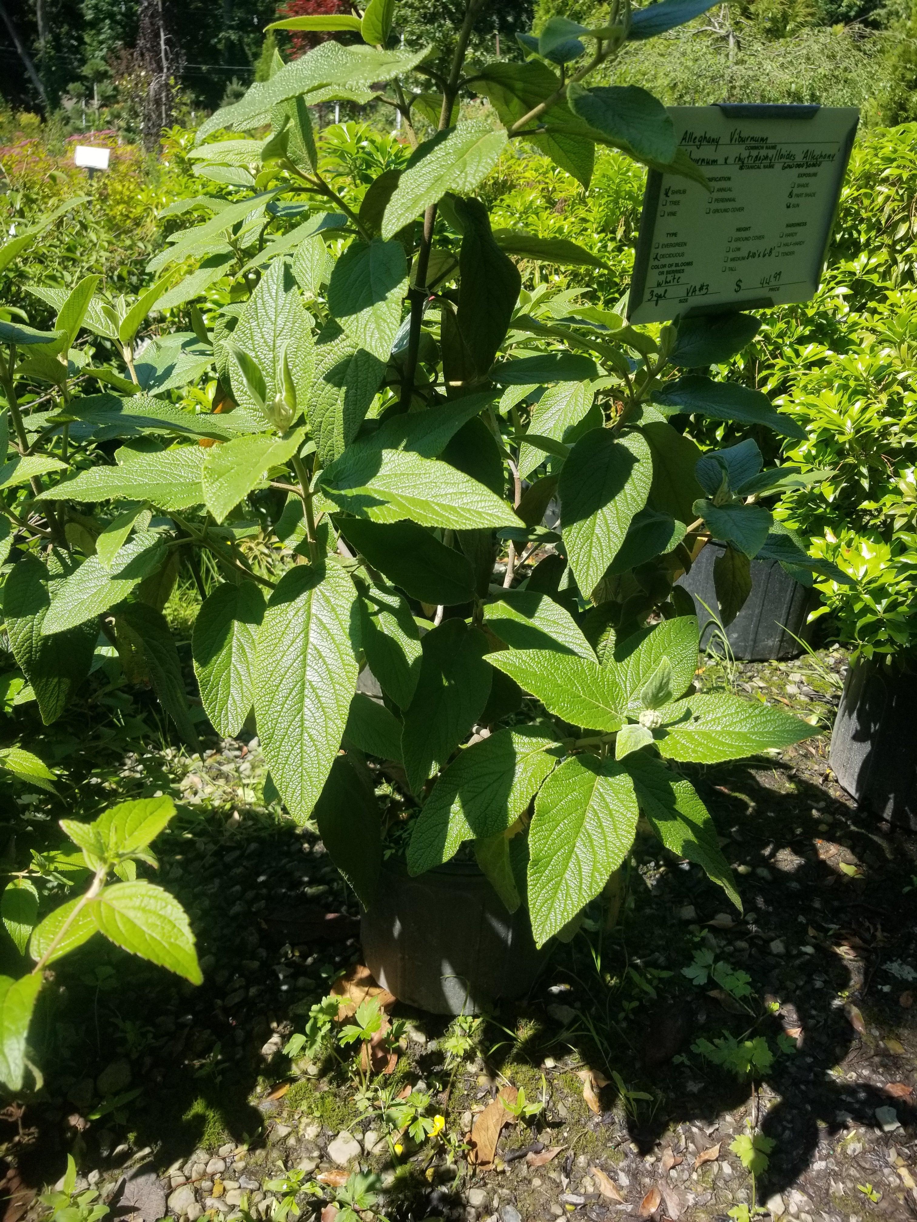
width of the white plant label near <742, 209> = 0.28 metres
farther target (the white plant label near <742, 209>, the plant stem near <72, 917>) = the white plant label
